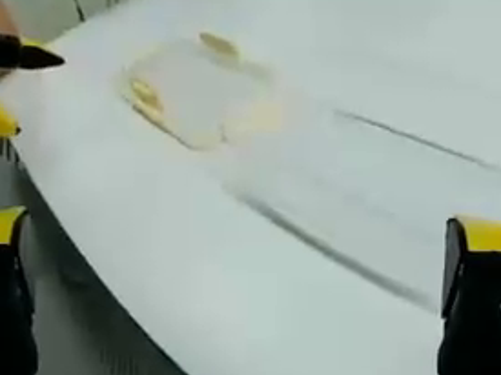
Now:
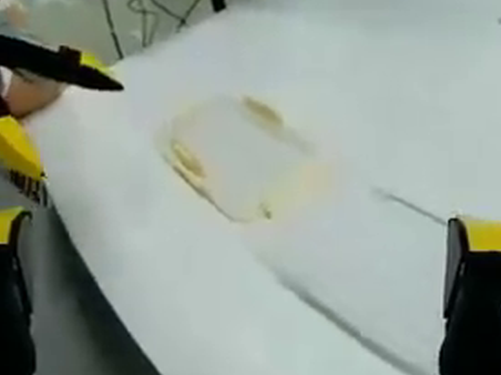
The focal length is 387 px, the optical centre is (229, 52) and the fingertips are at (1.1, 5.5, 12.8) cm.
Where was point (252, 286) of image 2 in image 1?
[212, 209]
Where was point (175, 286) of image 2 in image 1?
[136, 217]
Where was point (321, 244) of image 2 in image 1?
[282, 164]
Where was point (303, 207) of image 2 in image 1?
[262, 132]
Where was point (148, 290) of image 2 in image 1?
[109, 224]
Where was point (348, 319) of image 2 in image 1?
[313, 234]
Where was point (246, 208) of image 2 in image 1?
[205, 136]
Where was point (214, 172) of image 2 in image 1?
[171, 106]
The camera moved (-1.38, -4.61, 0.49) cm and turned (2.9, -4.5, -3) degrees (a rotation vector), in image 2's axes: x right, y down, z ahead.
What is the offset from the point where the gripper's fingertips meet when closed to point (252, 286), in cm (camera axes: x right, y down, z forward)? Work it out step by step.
Same point in image 1: (212, 209)
Lens distortion: too large to triangulate
Depth ≈ 23.6 cm
Right of the camera ≈ 1.6 cm
Down from the camera ≈ 16.5 cm
From the fingertips = (right, down, depth) − fingertips = (1.6, 16.5, 23.6) − (1.1, 5.5, 12.8) = (0.5, 11.0, 10.8) cm
Between the fingers? no
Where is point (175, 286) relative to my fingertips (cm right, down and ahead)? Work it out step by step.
Same point in image 1: (136, 217)
Lens distortion: too large to triangulate
Depth ≈ 24.8 cm
Right of the camera ≈ -4.0 cm
Down from the camera ≈ 17.5 cm
From the fingertips = (right, down, depth) − fingertips = (-4.0, 17.5, 24.8) − (1.1, 5.5, 12.8) = (-5.1, 12.0, 12.0) cm
Between the fingers? no
